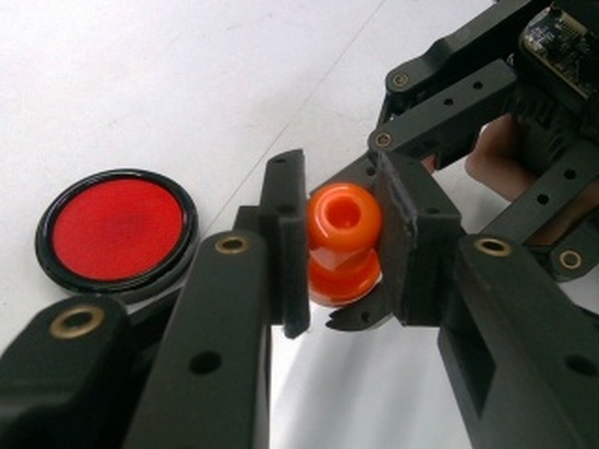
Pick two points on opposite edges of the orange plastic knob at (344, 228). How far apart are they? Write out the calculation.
Actual size ≈ 3.2 cm
Edge pixels: (344, 184), (344, 304)
Size in pixels = 304 - 184 = 120 px
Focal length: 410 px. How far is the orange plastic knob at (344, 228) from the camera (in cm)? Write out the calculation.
Depth = focal length × actual size / size in pixels = 410 × 3.2 / 120 = 10.9 cm
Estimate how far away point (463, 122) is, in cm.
13.1
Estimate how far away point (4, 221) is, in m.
0.190
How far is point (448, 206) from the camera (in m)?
0.083
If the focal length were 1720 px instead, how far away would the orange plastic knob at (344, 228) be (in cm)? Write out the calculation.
Depth = focal length × actual size / size in pixels = 1720 × 3.2 / 120 = 45.9 cm
